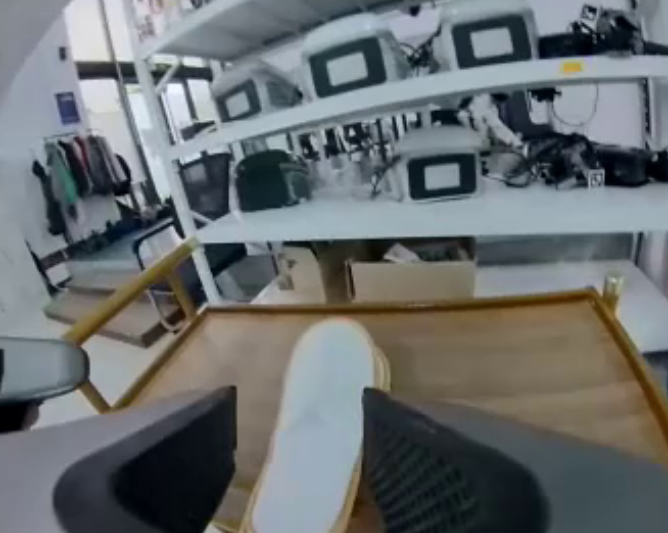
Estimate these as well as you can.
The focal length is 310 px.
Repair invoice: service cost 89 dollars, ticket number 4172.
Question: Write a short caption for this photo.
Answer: Gripper over a wooden cart facing white shelves

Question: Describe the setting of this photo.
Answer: An indoor room with storage shelving

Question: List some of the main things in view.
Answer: Shelves, cardboard box, hanging clothes, wooden cart, gripper jaws

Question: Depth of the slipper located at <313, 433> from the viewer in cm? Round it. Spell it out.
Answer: Twenty-seven centimetres.

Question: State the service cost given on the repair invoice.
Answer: 89 dollars

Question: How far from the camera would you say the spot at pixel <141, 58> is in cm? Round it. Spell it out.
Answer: Eighty-nine centimetres.

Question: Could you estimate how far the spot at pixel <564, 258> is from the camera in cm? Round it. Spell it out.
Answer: One hundred thirty-four centimetres.

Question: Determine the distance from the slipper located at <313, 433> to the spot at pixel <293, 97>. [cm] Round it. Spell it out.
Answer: One hundred twenty-four centimetres.

